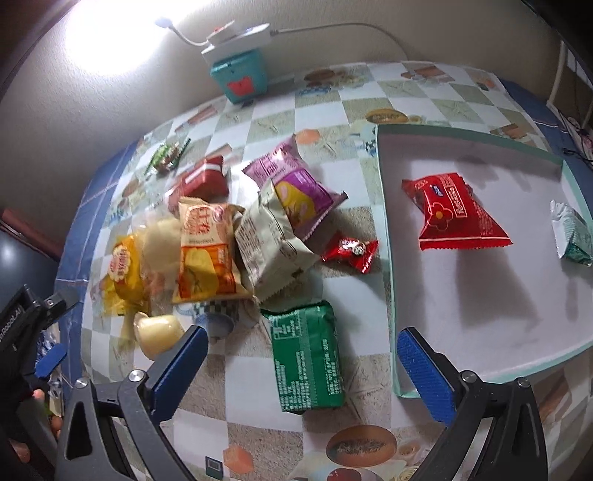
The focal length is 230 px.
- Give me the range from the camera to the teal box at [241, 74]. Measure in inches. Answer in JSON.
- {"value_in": 10.4}
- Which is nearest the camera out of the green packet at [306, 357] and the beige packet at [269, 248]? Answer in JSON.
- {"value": "green packet"}
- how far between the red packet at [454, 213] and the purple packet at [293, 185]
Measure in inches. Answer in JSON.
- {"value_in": 4.7}
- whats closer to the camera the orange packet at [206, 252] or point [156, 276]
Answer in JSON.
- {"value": "orange packet at [206, 252]"}
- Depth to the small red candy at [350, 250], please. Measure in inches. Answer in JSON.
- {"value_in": 6.5}
